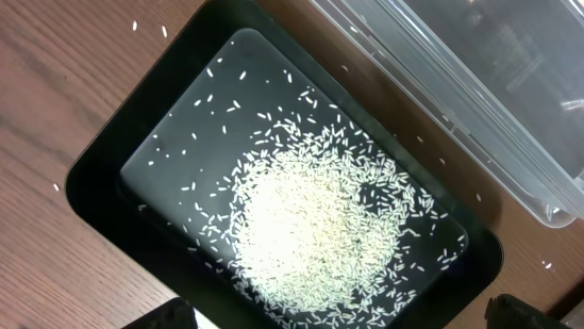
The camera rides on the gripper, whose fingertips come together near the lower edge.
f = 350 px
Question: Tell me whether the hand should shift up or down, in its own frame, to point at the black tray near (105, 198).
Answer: down

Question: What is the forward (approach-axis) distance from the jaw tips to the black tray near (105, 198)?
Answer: 16.1 cm

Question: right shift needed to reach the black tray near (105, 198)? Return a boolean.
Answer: false

